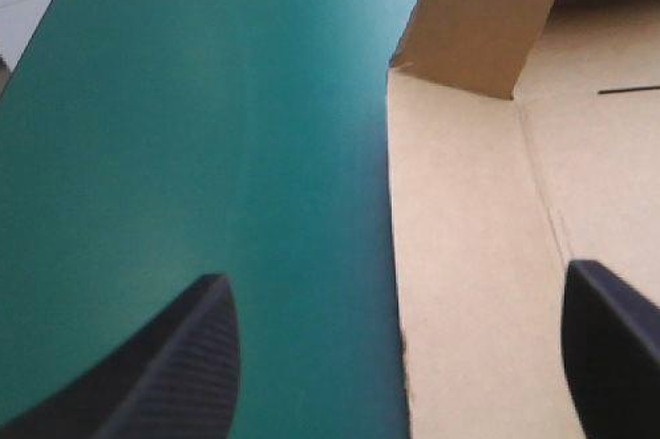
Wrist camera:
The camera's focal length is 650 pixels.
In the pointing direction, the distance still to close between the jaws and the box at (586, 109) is 34 centimetres.
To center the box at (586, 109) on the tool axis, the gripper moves 14 centimetres to the right and 7 centimetres down.
